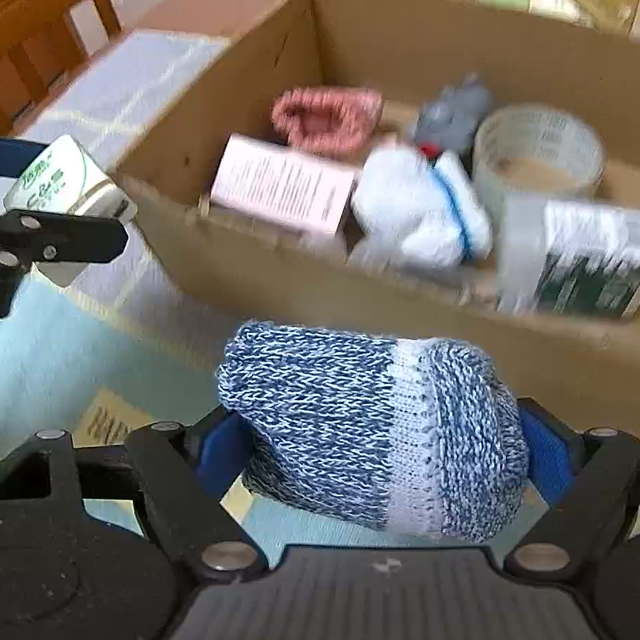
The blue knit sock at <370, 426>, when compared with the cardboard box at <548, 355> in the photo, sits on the left.
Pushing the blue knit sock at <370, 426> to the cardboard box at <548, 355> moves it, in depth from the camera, farther
